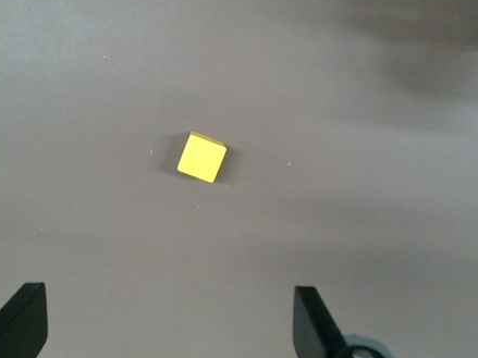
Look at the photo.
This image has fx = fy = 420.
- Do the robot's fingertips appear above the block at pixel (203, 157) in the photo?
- No.
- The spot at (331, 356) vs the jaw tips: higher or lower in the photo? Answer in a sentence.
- The spot at (331, 356) is lower in the photo.
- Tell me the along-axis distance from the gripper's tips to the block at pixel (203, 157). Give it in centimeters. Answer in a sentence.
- The approach-axis offset between the TCP and the block at pixel (203, 157) is 37.9 centimeters.
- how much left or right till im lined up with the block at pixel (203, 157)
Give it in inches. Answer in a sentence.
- The left-right offset of the block at pixel (203, 157) with respect to the end effector is 0.6 inches to the right.
